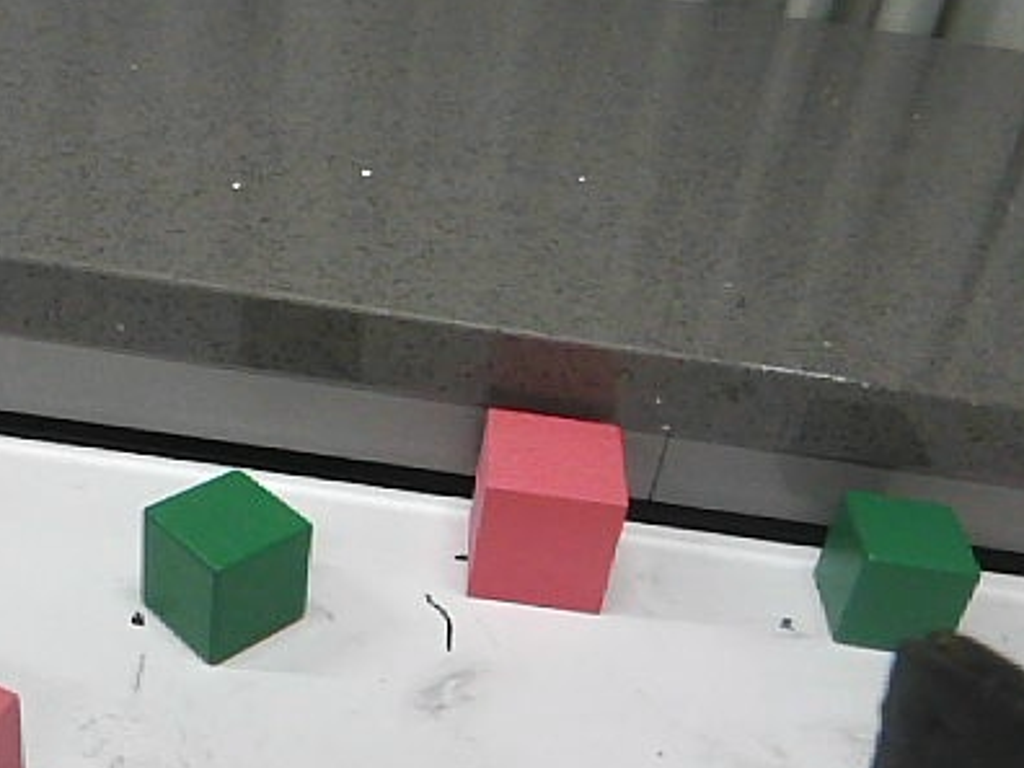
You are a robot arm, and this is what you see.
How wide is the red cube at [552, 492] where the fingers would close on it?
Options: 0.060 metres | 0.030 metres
0.060 metres
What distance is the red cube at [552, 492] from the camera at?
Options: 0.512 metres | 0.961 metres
0.512 metres
